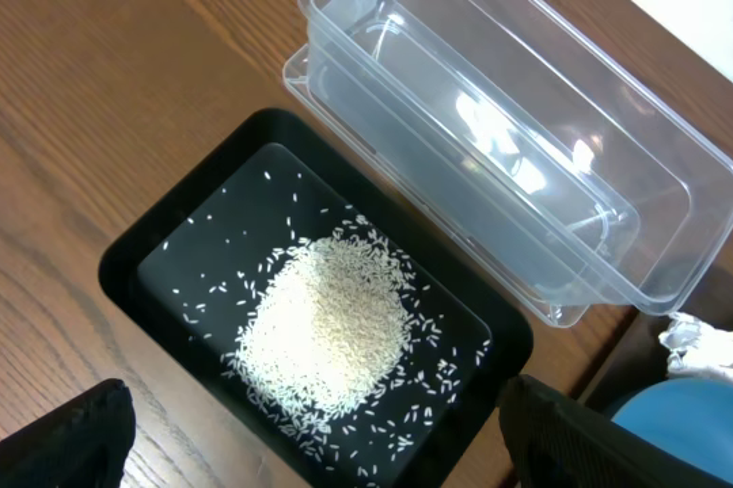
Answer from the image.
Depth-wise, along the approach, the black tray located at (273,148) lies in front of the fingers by 0.295 metres.
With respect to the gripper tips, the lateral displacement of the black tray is 0.035 metres to the left.
